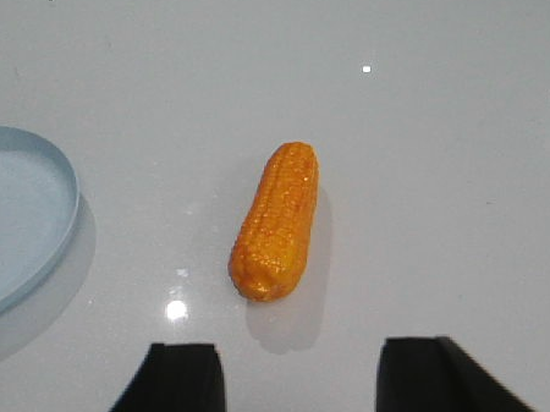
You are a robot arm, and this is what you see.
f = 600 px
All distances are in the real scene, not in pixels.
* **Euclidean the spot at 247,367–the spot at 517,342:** 0.163 m
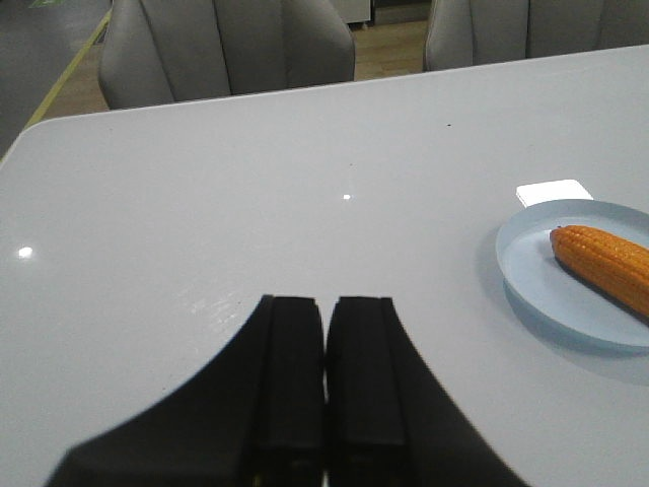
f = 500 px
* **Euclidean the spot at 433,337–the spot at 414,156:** 0.285 m
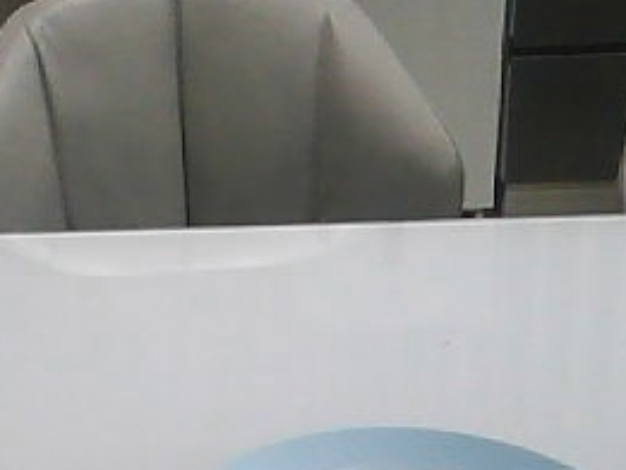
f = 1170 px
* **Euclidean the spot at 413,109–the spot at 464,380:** 0.526 m
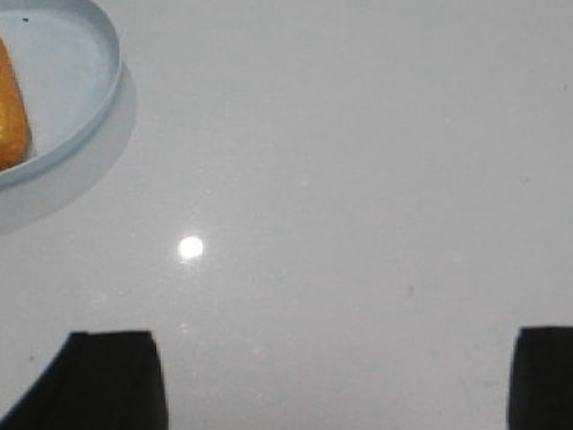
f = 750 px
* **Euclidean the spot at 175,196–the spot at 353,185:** 0.106 m
